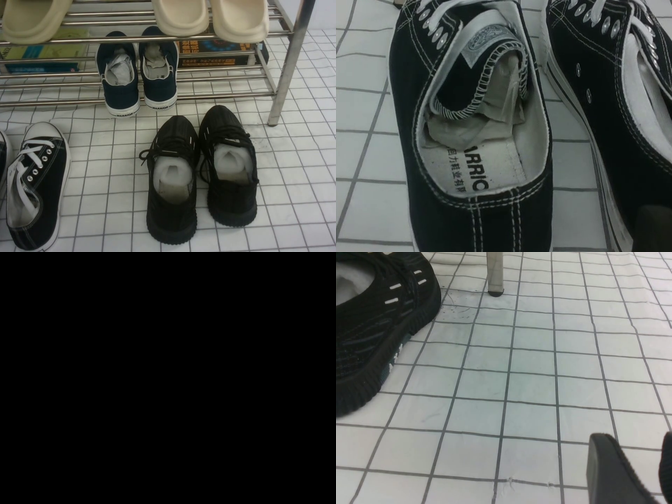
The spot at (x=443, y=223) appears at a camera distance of 0.173m.
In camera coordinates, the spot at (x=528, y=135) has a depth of 0.246m.
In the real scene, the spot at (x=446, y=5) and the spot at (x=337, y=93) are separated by 0.107m, point to point.
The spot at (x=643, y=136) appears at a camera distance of 0.206m.
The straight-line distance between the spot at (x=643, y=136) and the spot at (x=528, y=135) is 0.063m.
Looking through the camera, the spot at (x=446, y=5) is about 0.275m away.
